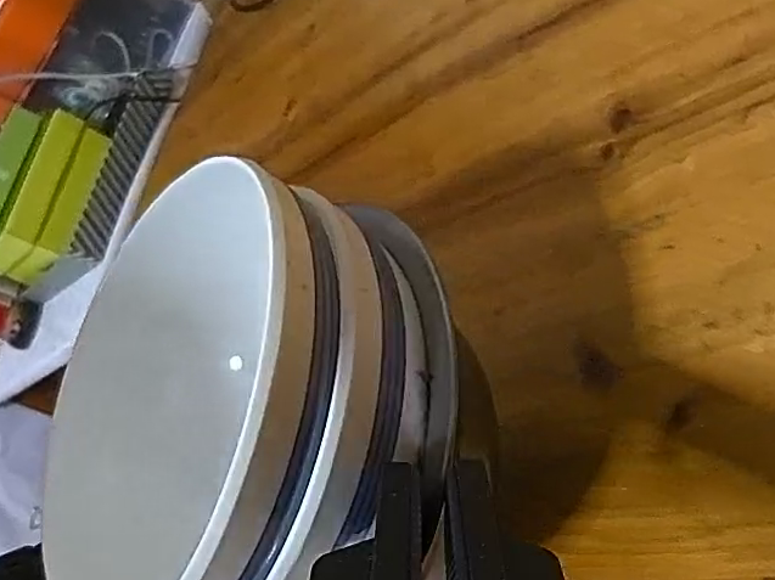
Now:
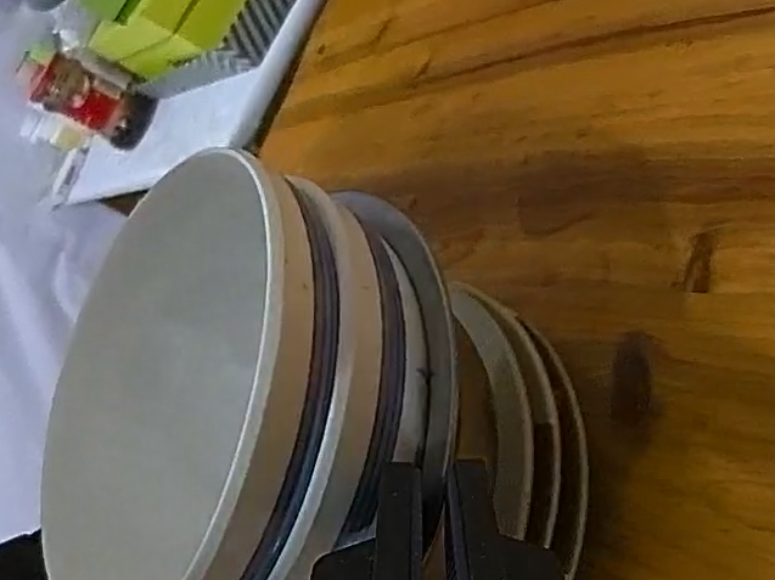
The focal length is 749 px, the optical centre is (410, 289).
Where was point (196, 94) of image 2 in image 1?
[66, 292]
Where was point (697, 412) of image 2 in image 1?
hidden
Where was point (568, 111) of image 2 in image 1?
hidden
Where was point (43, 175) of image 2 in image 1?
out of view
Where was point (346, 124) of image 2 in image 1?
hidden
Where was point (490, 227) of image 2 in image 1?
hidden
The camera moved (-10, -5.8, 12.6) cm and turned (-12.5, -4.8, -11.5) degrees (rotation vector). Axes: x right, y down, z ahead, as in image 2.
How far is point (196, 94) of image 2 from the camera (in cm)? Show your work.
Match in image 1: (66, 292)
Lens distortion: too large to triangulate
Depth by eye ≈ 68.0 cm
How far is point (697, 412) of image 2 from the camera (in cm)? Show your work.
Match in image 1: hidden, so can't triangulate
Depth by eye ≈ 18.4 cm
